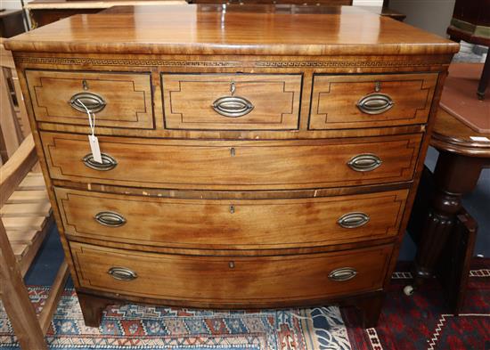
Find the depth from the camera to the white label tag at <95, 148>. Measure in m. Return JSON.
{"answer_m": 1.47}
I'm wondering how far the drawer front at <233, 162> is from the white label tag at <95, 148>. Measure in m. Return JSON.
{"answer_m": 0.34}
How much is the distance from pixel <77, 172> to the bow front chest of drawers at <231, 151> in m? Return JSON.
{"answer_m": 0.40}
